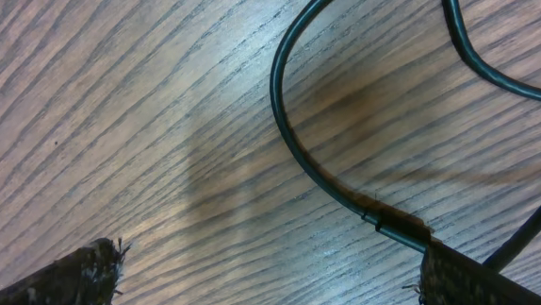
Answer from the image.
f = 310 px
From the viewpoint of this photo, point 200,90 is 5 inches away.
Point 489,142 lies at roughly 5 inches from the camera.
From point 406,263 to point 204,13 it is 6 inches.
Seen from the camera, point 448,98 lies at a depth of 5 inches.
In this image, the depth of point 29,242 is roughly 7 inches.
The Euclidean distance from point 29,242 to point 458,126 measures 9 inches.
